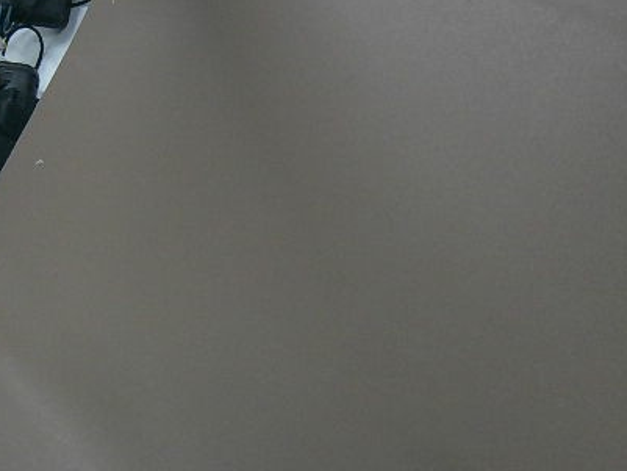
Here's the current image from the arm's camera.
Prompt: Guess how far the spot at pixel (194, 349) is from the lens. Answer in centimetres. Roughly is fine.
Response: Roughly 40 centimeters

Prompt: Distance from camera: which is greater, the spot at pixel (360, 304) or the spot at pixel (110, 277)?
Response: The spot at pixel (110, 277)

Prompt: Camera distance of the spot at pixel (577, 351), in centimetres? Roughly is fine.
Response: Roughly 30 centimeters

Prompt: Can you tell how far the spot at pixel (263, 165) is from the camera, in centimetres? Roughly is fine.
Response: Roughly 41 centimeters

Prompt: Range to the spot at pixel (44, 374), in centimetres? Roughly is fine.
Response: Roughly 46 centimeters

